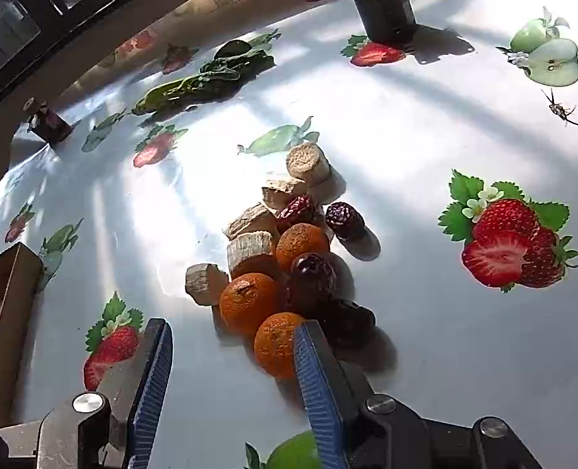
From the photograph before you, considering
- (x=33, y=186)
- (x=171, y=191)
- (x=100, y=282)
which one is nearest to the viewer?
(x=100, y=282)

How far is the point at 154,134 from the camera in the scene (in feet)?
1.420

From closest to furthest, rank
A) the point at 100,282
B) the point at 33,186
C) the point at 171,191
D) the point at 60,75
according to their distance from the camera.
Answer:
the point at 100,282 < the point at 171,191 < the point at 33,186 < the point at 60,75

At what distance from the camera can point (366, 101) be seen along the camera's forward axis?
309 millimetres

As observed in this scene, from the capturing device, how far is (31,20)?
3.598ft

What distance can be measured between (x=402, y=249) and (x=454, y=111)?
0.411 ft

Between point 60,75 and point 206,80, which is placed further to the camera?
point 60,75

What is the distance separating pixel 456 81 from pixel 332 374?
279 mm

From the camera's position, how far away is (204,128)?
38.8cm

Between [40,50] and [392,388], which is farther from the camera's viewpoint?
[40,50]

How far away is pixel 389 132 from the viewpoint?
275 millimetres

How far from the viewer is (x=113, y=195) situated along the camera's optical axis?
0.380m

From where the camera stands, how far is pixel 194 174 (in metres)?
0.340

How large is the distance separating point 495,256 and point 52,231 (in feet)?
1.451

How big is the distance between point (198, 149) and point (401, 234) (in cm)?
22.7

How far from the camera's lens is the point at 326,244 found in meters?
0.216

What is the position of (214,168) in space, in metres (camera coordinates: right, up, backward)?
(-0.065, 0.058, -0.333)

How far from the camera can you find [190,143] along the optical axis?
0.379m

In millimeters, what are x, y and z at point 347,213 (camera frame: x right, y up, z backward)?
(34, 12, -224)

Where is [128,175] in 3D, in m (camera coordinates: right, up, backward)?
(-0.175, 0.065, -0.395)

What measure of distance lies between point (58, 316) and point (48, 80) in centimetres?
125.5

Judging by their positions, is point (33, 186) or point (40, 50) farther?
point (40, 50)

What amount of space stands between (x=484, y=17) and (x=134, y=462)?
1.429ft
